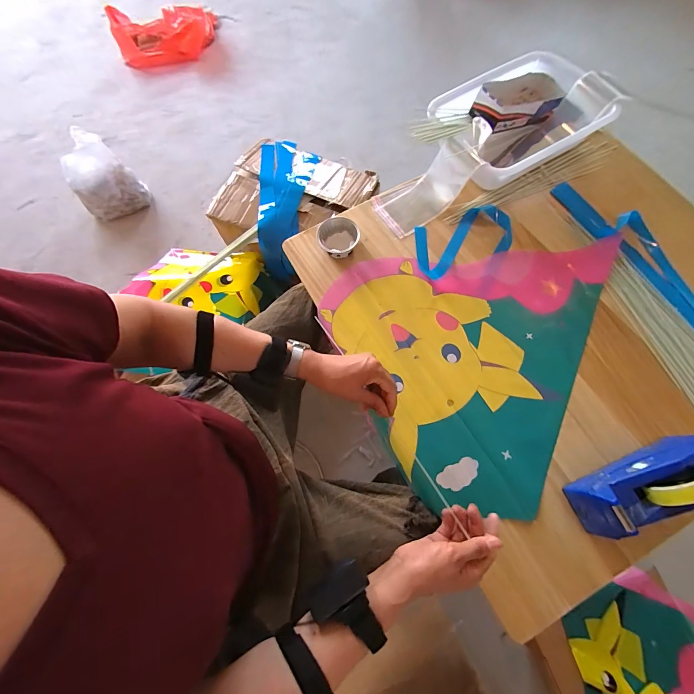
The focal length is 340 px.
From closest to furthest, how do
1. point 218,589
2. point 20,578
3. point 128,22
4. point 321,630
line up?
point 20,578
point 218,589
point 321,630
point 128,22

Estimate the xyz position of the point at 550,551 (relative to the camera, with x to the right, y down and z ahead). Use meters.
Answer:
(0.305, 0.307, 0.505)

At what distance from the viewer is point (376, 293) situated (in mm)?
658

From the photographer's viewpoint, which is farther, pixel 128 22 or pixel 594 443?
pixel 128 22

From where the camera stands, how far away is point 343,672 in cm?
35.6

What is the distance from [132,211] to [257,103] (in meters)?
0.744

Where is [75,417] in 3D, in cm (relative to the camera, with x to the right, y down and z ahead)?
(-17.2, 4.5, 21.4)

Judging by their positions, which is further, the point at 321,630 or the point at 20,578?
the point at 321,630

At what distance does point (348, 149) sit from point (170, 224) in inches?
32.63

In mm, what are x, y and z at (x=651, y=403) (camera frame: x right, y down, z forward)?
(520, 96, 576)

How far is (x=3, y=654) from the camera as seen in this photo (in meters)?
0.144

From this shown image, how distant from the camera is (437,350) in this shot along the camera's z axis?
0.617 meters

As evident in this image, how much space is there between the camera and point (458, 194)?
70.2 cm

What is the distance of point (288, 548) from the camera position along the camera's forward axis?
47.0 cm

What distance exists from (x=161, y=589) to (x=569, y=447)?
595 millimetres

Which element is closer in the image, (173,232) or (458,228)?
(458,228)

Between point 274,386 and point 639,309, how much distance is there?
2.244 feet

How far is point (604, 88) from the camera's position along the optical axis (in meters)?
0.719

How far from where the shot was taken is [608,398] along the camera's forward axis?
23.12 inches

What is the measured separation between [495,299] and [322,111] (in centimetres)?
140.1

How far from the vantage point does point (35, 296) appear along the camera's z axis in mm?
260

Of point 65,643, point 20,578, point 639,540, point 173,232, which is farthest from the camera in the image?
point 173,232

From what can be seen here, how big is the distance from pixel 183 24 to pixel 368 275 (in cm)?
199.2
